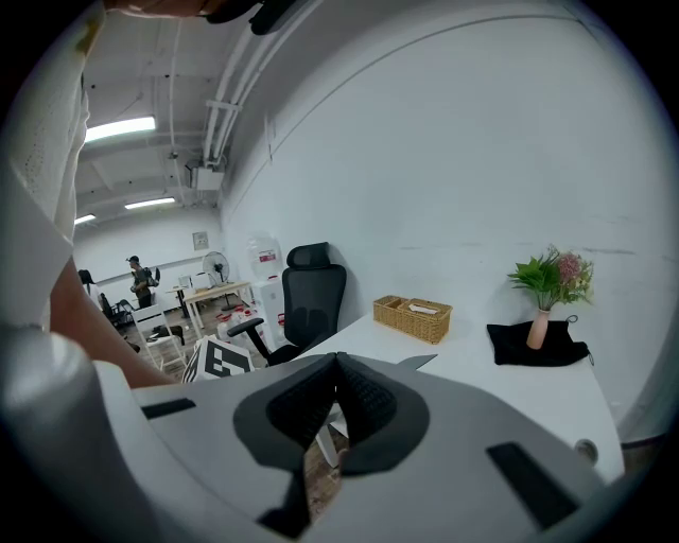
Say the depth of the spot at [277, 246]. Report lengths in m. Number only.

1.53

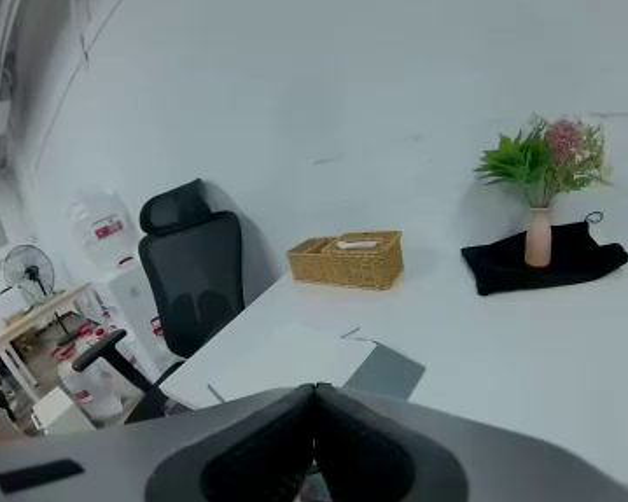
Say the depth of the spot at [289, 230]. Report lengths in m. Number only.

0.87

